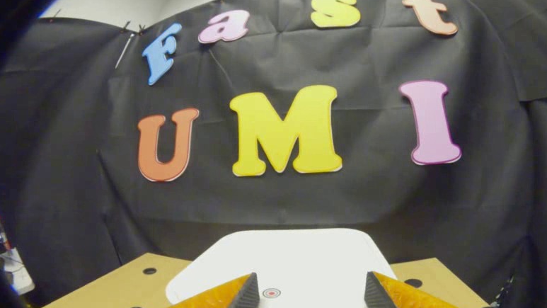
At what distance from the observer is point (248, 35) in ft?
2.63

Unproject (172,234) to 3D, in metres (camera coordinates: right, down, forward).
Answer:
(-0.420, 0.340, 0.785)

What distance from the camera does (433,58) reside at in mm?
567

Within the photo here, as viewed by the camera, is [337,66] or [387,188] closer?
[387,188]

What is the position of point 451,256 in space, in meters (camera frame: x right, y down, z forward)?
(0.587, 0.382, 0.505)

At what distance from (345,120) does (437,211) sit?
17.35 inches

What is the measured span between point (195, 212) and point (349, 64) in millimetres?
797

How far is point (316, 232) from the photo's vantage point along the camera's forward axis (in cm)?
29.6

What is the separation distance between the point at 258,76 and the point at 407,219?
2.413 feet

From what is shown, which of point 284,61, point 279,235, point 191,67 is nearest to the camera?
point 279,235

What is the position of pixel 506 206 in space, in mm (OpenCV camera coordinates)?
(771, 172, 426)

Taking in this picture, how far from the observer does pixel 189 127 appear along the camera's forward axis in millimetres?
818

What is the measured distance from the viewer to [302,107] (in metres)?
0.71

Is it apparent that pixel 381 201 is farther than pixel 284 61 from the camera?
No

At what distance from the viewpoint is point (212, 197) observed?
762 millimetres

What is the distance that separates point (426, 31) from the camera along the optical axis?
577mm

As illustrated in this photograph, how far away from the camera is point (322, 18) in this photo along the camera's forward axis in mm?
724

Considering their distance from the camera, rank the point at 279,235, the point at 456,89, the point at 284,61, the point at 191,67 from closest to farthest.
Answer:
1. the point at 279,235
2. the point at 456,89
3. the point at 284,61
4. the point at 191,67

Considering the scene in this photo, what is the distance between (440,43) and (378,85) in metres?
0.34

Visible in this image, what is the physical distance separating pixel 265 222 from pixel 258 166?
21.0cm

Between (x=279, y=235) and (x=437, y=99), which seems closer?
(x=279, y=235)

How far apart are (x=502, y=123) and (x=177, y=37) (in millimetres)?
1423

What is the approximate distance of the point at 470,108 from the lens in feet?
1.68
